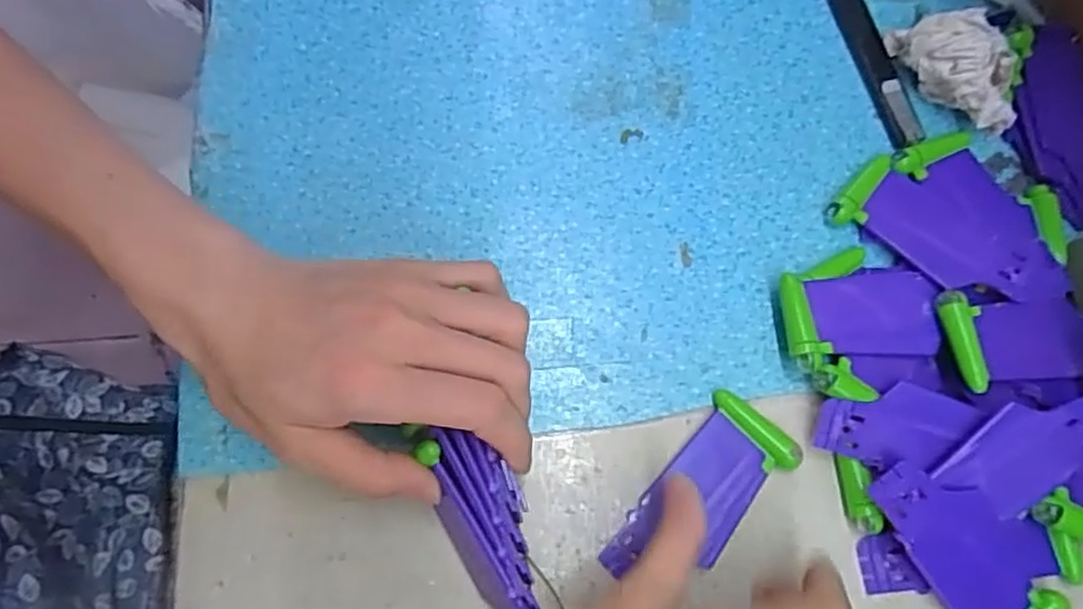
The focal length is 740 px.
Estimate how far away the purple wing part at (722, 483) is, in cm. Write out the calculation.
Edge pixels: (742, 399), (615, 578)
Physical size ≈ 9.3 cm
Size in the image = √((742 − 615)² + (578 − 399)²) = 219 px
Depth = focal length × physical size / size in the image = 740 × 9.3 / 219 = 31.4 cm
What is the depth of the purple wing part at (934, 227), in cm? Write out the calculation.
Edge pixels: (861, 166), (1070, 290)
Physical size ≈ 11.3 cm
Size in the image = √((1070 − 861)² + (290 − 166)²) = 243 px
Depth = focal length × physical size / size in the image = 740 × 11.3 / 243 = 34.4 cm
